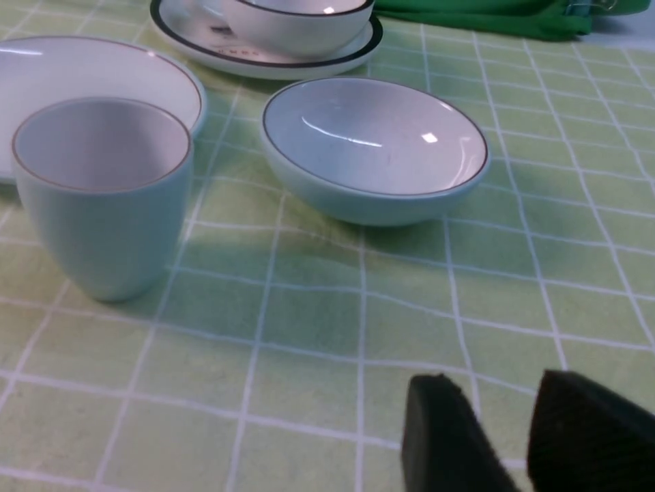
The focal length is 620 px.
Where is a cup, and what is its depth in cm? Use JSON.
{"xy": [104, 199], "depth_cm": 23.1}
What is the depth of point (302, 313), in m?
0.29
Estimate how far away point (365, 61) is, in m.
0.47
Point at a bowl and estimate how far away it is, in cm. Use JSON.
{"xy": [374, 137], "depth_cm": 39.9}
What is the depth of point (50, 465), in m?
0.23
